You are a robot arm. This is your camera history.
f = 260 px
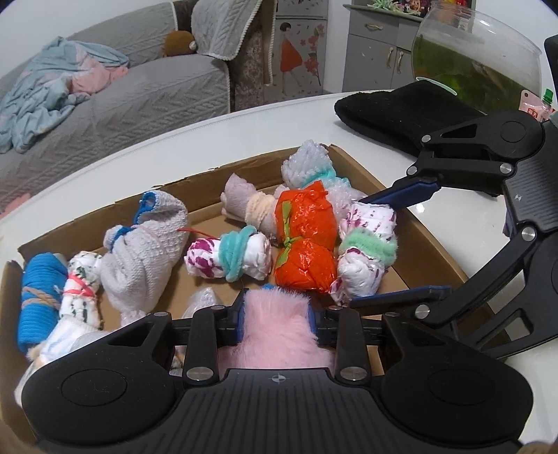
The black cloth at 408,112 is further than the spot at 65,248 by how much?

It's 11.7 centimeters farther away.

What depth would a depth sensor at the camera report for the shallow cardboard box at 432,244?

I'd estimate 14.9 centimeters.

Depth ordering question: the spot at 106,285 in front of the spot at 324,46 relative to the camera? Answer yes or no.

Yes

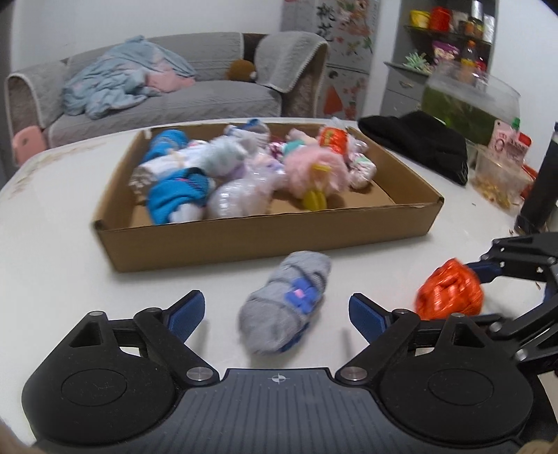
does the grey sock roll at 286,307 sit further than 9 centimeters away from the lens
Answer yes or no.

Yes

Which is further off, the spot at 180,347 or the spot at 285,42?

I think the spot at 285,42.

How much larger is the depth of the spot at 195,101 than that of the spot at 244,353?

Just about 89.9 centimeters.

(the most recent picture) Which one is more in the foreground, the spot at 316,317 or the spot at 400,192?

Going with the spot at 316,317.

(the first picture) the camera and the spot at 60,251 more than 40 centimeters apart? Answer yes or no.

No

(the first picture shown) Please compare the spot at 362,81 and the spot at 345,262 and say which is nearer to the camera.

The spot at 345,262.

